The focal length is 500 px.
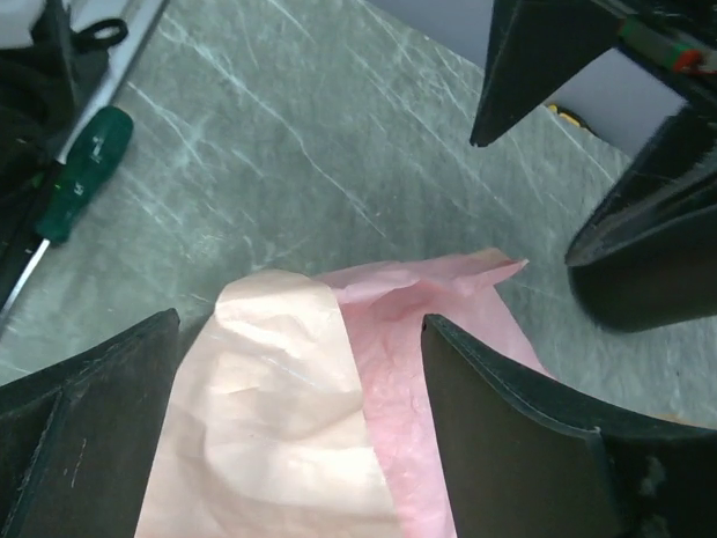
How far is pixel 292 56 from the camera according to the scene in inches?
14.84

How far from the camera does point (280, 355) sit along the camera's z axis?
0.722 feet

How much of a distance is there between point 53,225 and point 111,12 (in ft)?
0.524

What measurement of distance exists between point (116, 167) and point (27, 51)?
0.141 metres

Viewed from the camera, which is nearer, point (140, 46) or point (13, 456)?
point (13, 456)

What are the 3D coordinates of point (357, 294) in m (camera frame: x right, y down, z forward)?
(-0.001, 0.012, 0.246)

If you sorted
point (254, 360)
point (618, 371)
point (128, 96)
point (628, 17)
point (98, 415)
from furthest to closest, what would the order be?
point (618, 371) > point (128, 96) > point (254, 360) > point (628, 17) > point (98, 415)

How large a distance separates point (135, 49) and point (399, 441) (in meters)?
0.314

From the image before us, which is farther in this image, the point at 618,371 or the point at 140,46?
the point at 618,371

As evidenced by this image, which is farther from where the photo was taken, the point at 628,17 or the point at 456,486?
the point at 628,17

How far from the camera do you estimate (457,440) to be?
0.114 metres

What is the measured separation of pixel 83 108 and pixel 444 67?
0.984 ft

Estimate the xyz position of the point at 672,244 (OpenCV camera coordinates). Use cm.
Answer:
(22.7, -1.8, 38.2)

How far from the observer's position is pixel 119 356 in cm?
10.4

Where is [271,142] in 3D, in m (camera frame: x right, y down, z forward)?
(-0.062, -0.089, 0.350)

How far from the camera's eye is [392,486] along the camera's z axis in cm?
32.0

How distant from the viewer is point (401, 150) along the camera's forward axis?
401mm

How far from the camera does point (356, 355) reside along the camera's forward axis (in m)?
0.336

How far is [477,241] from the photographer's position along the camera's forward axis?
0.413 m

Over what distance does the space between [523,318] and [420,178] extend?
0.457ft

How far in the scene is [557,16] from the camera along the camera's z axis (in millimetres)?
233

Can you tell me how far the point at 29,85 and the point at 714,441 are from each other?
20.3 cm

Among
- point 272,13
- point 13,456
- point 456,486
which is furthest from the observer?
point 272,13
